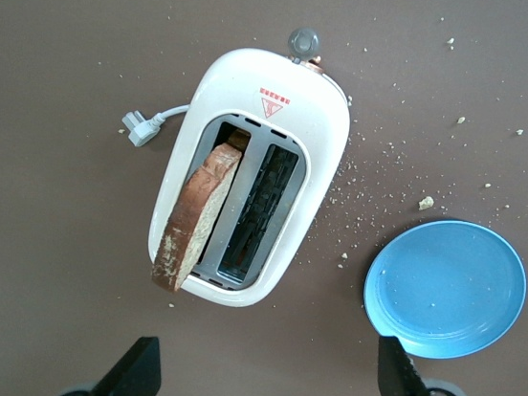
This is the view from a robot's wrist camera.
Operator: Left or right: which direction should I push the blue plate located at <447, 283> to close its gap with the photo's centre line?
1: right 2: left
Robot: 2
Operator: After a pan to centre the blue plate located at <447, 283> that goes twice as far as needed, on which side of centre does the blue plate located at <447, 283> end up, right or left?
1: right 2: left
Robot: 2
